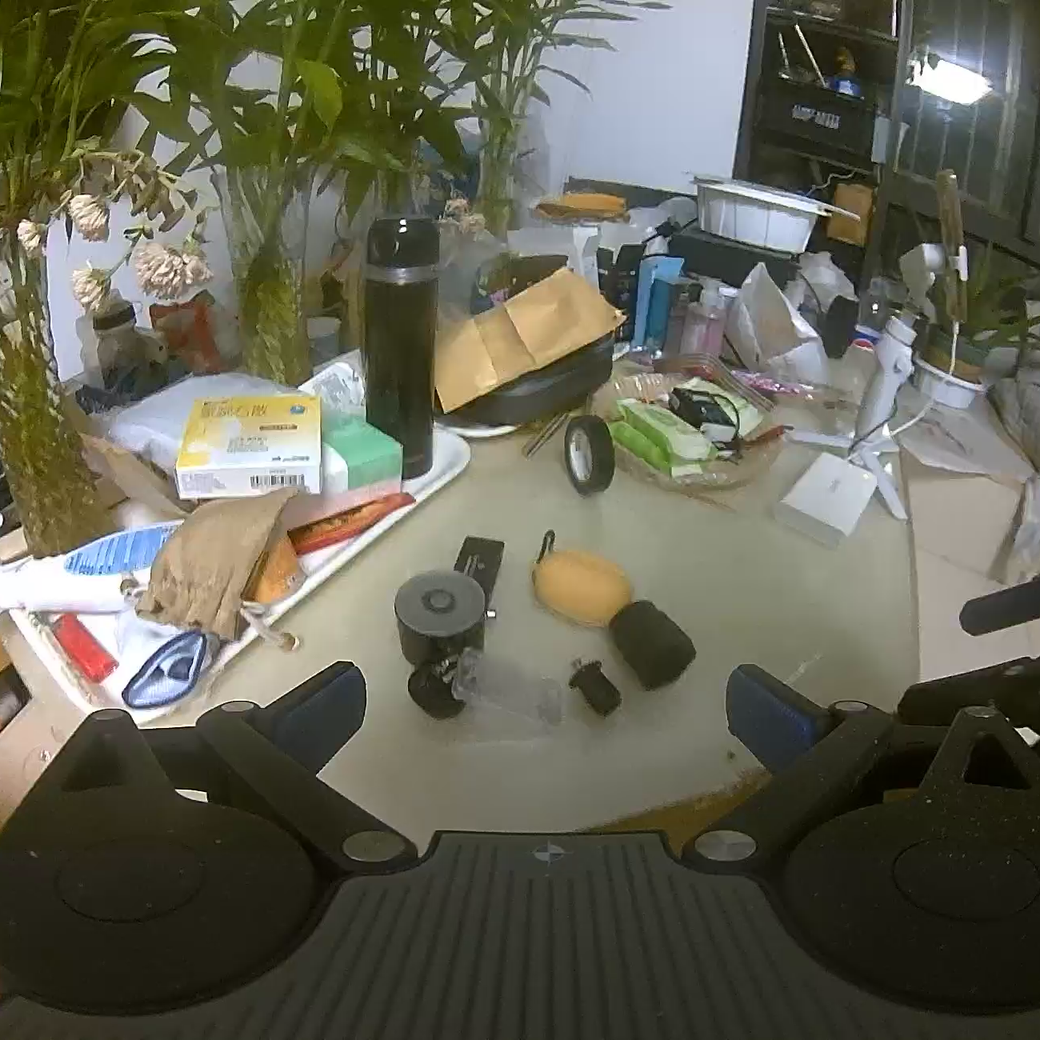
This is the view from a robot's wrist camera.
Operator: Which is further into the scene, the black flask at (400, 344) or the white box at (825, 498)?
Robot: the white box
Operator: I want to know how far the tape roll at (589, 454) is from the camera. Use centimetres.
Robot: ~53.3cm
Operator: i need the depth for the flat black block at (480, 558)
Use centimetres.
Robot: ~45.0cm
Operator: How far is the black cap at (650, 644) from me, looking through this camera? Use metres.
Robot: ~0.364m
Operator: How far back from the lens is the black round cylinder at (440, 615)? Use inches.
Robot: ~14.3in
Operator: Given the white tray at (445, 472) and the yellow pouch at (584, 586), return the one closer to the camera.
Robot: the yellow pouch
